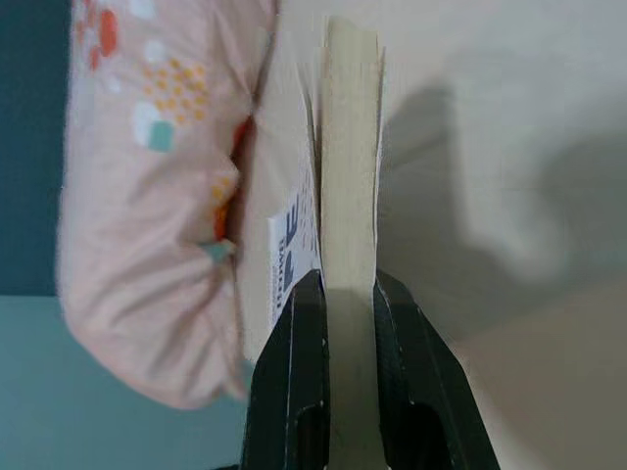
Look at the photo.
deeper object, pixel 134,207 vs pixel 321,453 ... Pixel 134,207.
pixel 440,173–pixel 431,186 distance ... 7 mm.
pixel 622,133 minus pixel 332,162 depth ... 23 mm.
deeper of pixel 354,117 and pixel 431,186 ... Pixel 431,186.
